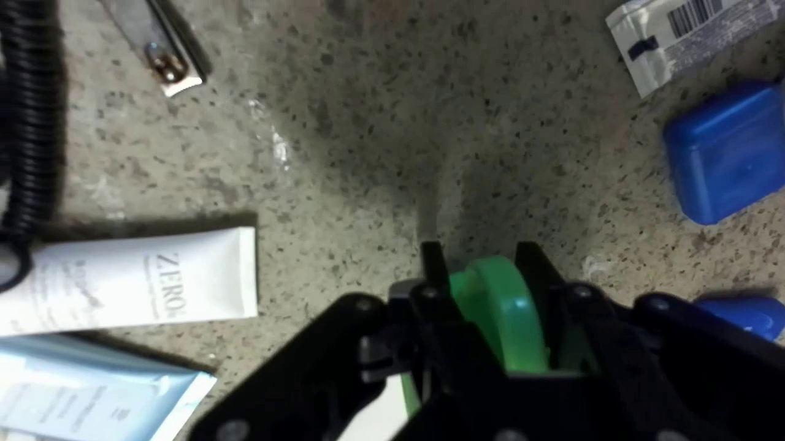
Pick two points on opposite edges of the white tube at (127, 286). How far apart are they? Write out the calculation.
Actual size ≈ 3.2 cm
Edge pixels: (124, 239), (130, 325)
Apparent size = √((130 - 124)² + (325 - 239)²) = 86 px
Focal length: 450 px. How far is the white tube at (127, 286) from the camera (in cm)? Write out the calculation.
Distance = focal length × actual size / apparent size = 450 × 3.2 / 86 = 16.7 cm
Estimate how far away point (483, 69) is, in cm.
15.4
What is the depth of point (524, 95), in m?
0.162
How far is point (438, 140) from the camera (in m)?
0.165
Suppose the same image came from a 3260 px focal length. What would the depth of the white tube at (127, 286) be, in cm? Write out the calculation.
Distance = focal length × actual size / apparent size = 3260 × 3.2 / 86 = 121.3 cm
